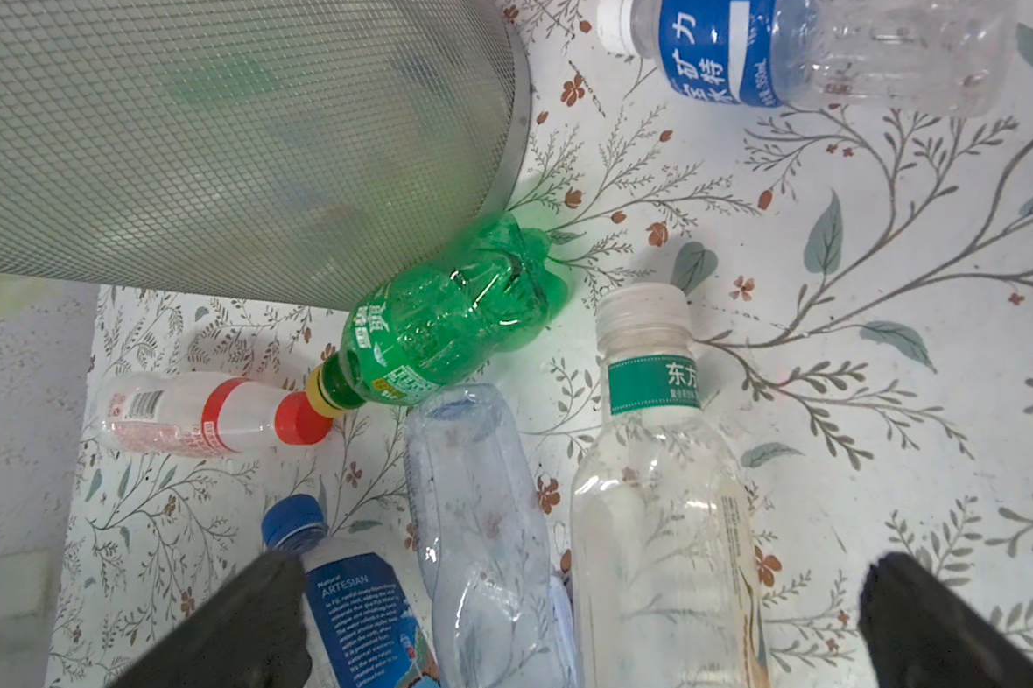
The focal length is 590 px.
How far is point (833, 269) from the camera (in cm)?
23.8
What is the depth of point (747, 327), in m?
0.25
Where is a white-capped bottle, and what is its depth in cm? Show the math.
Pixel: (662, 562)
Endpoints: (571, 543), (752, 534)
Apparent size = sqrt((752 - 571)**2 + (543 - 534)**2) = 181 px
True size ~ 6.5 cm
Distance = focal length * true size / apparent size = 590 * 6.5 / 181 = 21.2 cm
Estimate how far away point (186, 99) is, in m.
0.21
